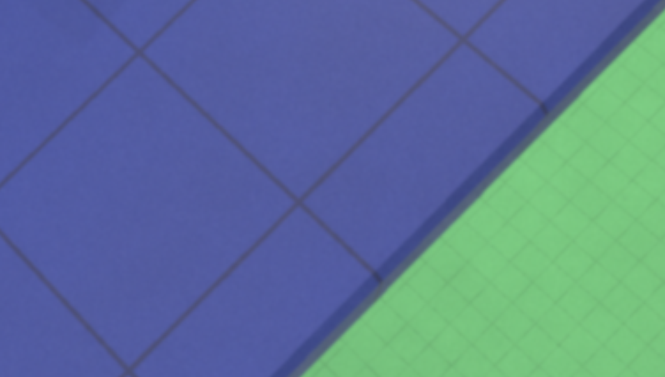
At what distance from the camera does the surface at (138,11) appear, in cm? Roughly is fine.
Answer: 18 cm
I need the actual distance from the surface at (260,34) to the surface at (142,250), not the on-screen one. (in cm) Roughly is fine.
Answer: 5 cm
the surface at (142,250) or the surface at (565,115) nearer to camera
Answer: the surface at (142,250)
